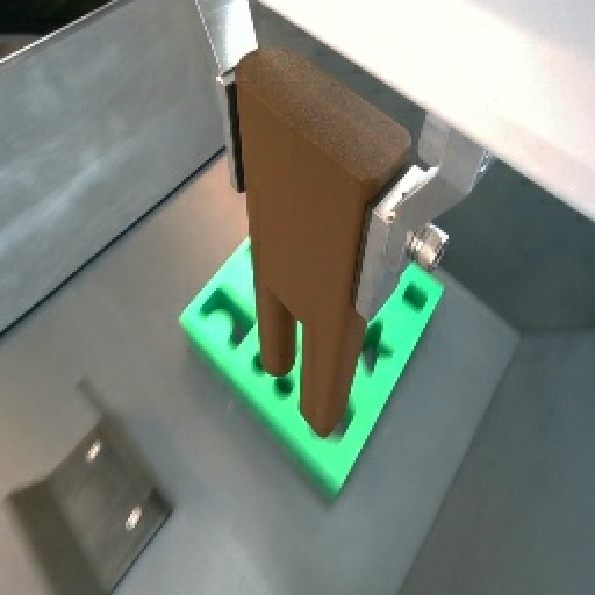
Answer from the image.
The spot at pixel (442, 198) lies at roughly 92 mm from the camera.
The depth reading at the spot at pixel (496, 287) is 476 mm.
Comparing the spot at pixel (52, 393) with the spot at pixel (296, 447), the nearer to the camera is the spot at pixel (296, 447).
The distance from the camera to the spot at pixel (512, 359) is 463 mm.
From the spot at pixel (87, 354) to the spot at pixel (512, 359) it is 544 mm.
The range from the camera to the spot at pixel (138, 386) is 441 mm.
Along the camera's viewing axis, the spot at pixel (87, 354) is 457 mm out.
